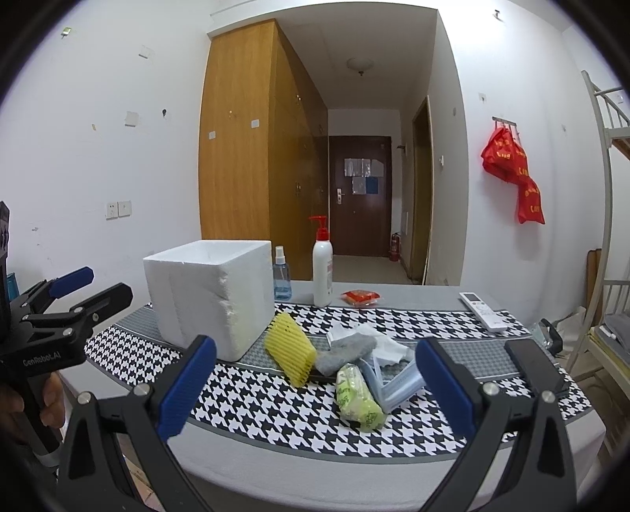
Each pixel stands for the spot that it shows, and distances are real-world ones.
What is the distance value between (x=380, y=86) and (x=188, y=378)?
3.507 meters

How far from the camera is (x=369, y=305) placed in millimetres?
537

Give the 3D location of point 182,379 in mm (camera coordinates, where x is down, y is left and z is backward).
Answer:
(41, 49, -73)

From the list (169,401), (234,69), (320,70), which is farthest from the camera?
(320,70)

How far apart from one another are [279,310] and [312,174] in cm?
253.3

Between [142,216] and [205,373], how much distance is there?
144.5cm

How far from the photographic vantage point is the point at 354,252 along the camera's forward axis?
4051mm

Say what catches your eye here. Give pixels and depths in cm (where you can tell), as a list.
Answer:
- yellow mesh sleeve (291, 353)
- foam box (209, 299): 31.3 cm

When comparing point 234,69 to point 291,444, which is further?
point 234,69

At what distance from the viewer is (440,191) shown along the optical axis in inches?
66.75

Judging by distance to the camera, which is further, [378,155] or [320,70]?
[378,155]

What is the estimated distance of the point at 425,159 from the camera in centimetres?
242.1

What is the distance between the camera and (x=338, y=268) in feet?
11.070

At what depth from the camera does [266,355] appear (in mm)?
368

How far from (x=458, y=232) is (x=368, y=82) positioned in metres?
2.371

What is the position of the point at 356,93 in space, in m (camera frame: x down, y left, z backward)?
(-2.495, -0.594, -2.758)

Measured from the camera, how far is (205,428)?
214 mm

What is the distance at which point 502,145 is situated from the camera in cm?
94.5
